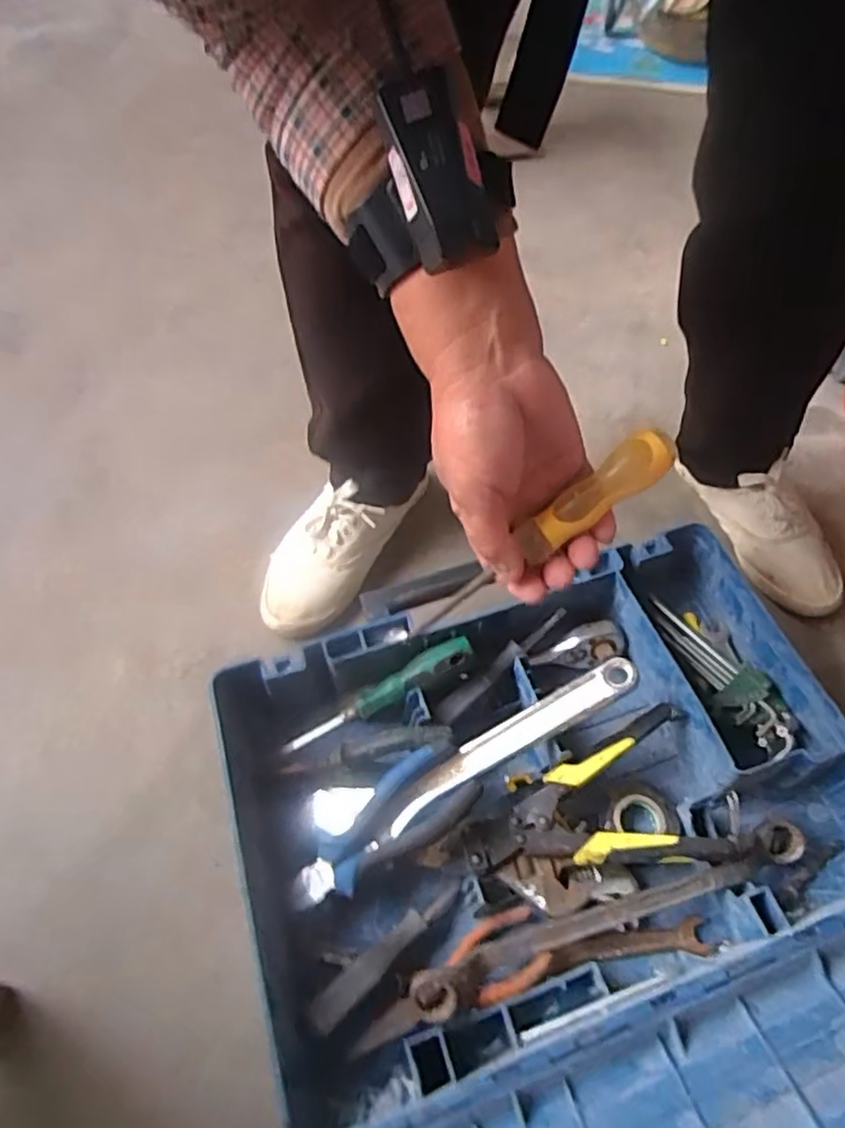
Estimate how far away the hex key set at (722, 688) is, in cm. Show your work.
Edge pixels: (652, 595), (758, 766)
Actual size parallel to the image plane ≈ 17.5 cm
Size in pixels = √((758 − 652)² + (766 − 595)²) = 201 px
Focal length ≈ 690 px
Distance = focal length × actual size / size in pixels = 690 × 17.5 / 201 = 60.1 cm
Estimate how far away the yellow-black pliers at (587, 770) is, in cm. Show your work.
Edge pixels: (464, 848), (741, 848)
Actual size parallel to the image plane ≈ 21.4 cm
Size in pixels = 741 − 464 = 277 px
Distance = focal length × actual size / size in pixels = 690 × 21.4 / 277 = 53.3 cm
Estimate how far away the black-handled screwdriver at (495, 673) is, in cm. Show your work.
Edge pixels: (436, 722), (561, 607)
Actual size parallel to the image plane ≈ 14.5 cm
Size in pixels = √((561 − 436)² + (722 − 607)²) = 170 px
Distance = focal length × actual size / size in pixels = 690 × 14.5 / 170 = 58.9 cm
